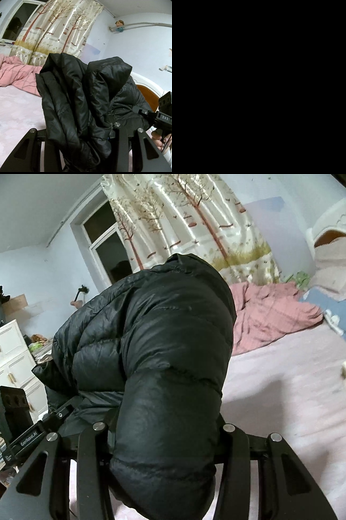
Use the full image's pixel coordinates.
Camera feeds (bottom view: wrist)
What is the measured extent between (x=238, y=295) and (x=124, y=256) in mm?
1401

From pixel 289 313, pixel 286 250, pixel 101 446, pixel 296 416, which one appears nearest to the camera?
pixel 101 446

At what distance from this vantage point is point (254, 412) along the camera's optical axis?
31.8 cm

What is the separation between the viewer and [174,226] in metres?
1.04

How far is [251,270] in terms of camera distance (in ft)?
3.39

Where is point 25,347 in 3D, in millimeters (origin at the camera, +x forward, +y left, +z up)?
(1142, 1480, 17)

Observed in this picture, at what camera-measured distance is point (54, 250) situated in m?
1.64

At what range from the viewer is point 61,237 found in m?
1.52

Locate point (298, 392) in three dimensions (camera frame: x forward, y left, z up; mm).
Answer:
(292, -299, -104)

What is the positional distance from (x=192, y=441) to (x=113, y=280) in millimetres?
2052

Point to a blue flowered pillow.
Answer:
(345, 312)

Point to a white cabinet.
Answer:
(2, 355)

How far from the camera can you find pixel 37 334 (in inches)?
57.32

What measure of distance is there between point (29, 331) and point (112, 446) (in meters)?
2.18

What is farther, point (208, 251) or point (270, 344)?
point (208, 251)

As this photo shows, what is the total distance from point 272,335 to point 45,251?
287.7 centimetres

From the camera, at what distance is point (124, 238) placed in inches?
48.77

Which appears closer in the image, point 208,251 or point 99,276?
point 208,251

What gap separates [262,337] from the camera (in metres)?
0.55
